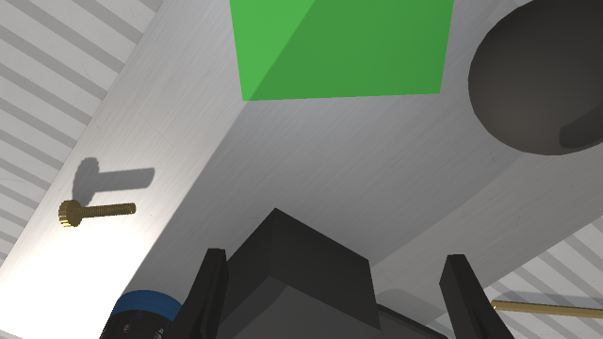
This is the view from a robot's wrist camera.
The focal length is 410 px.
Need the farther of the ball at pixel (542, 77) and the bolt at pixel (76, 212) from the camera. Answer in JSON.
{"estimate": "bolt"}
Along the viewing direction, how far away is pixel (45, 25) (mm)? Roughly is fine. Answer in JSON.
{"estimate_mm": 169}
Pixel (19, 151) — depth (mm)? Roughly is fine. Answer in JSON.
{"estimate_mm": 202}
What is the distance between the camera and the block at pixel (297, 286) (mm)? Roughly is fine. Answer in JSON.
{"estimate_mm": 187}
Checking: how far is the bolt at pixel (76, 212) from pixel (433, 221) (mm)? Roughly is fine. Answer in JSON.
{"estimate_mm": 189}
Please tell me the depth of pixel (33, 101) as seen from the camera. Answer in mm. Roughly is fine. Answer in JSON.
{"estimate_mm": 188}
